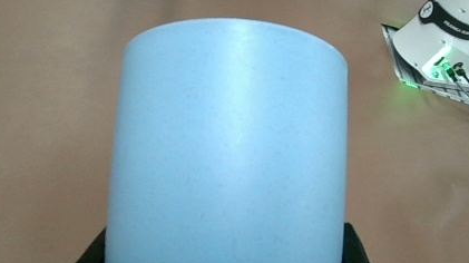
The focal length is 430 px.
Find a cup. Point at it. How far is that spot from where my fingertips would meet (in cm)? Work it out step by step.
Where the fingertips would meet: at (230, 238), depth ≈ 16.4 cm
Cup: at (227, 182), depth ≈ 11.0 cm
Ahead = object depth - fingertip depth = 11.0 - 16.4 = -5.4 cm
Right of the fingertips ≈ 0.3 cm
Down from the fingertips ≈ -3.5 cm
Total distance = √(ahead² + right² + down²) = √((-5.4)² + 0.3² + (-3.5)²) = 6.4 cm
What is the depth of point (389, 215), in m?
0.670
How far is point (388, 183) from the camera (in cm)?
71.5
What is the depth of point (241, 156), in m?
0.111
